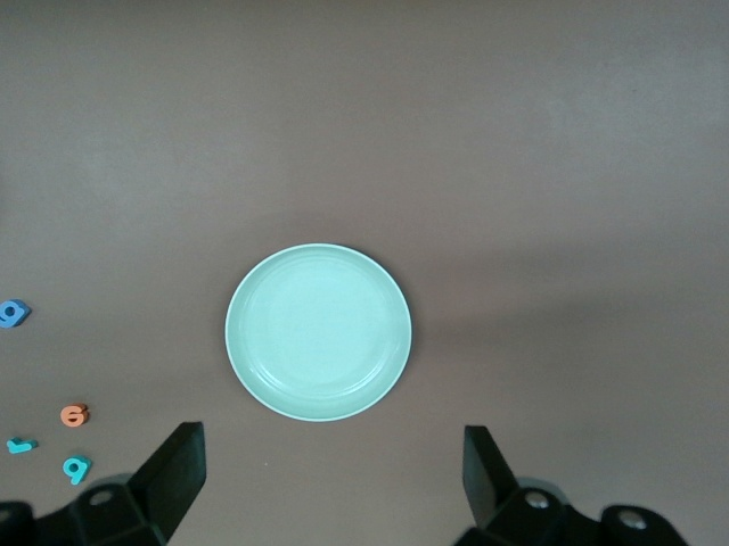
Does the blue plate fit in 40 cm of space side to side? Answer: yes
